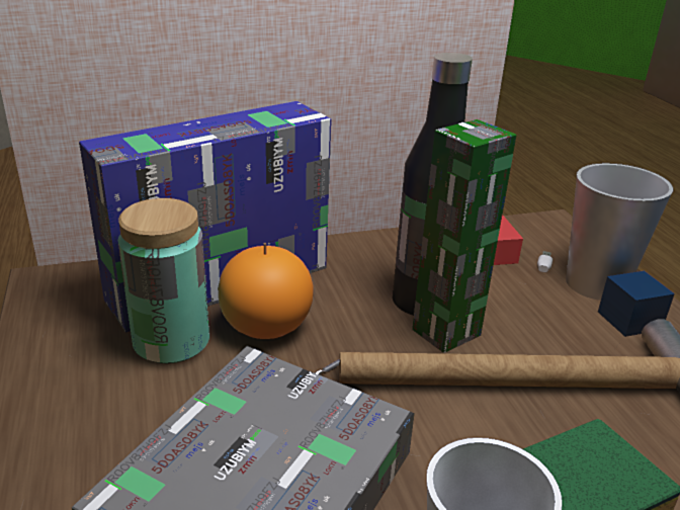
the cube at x=633, y=302 depth from viewpoint (meters): 0.616
the box at x=227, y=184 z distance from camera (meters): 0.597
the spot at pixel x=227, y=296 to the jar at x=164, y=279 dist (meters): 0.066
depth to the hammer at x=561, y=372 (meters): 0.554
the spot at pixel x=222, y=464/the jar at x=164, y=279 closer to camera: spot at pixel x=222, y=464
the spot at pixel x=353, y=480 depth (meters): 0.425
shallower of the spot at pixel x=414, y=196 and the spot at pixel x=415, y=122: spot at pixel x=414, y=196
